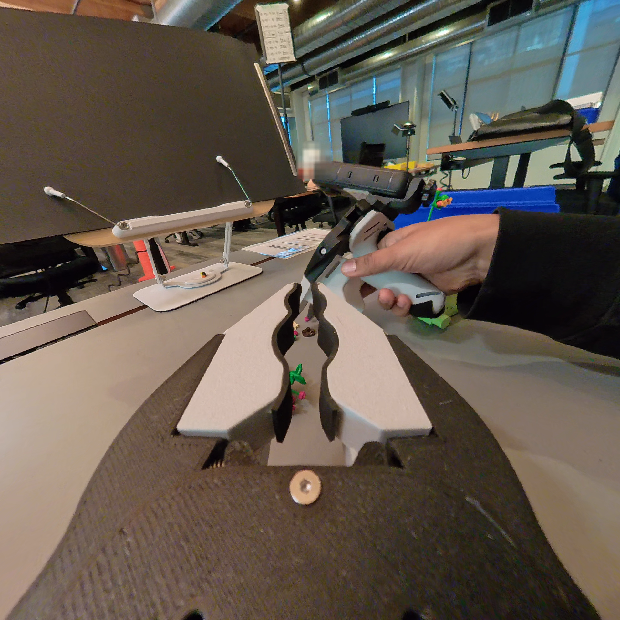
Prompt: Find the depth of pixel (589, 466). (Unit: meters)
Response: 0.159 meters

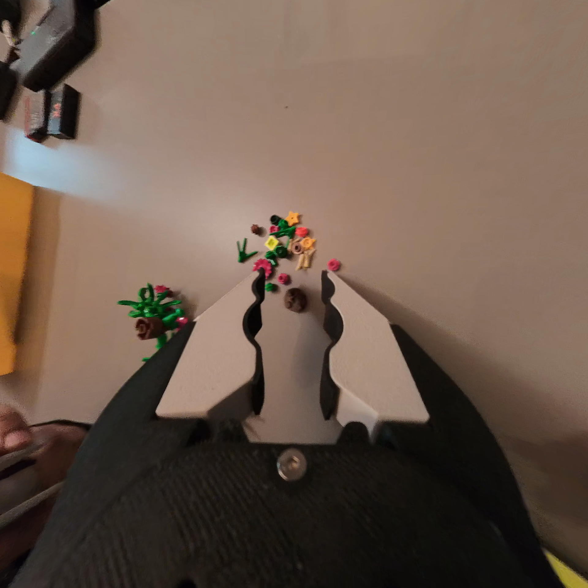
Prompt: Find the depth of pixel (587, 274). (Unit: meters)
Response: 0.109 meters

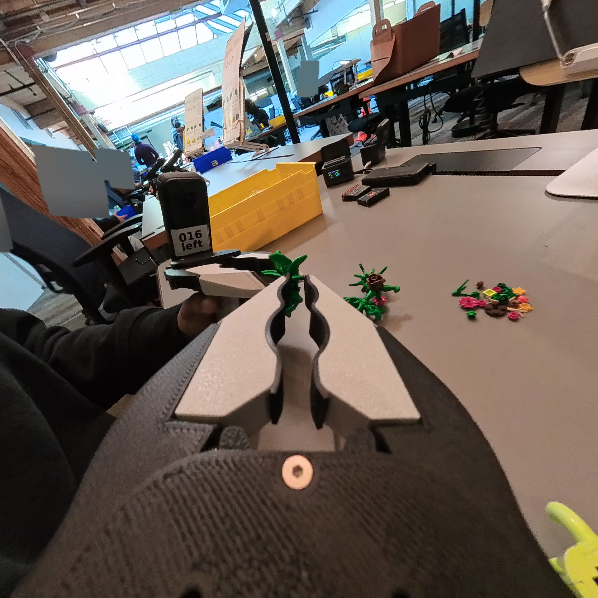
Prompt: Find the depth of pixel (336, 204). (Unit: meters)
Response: 0.570 meters

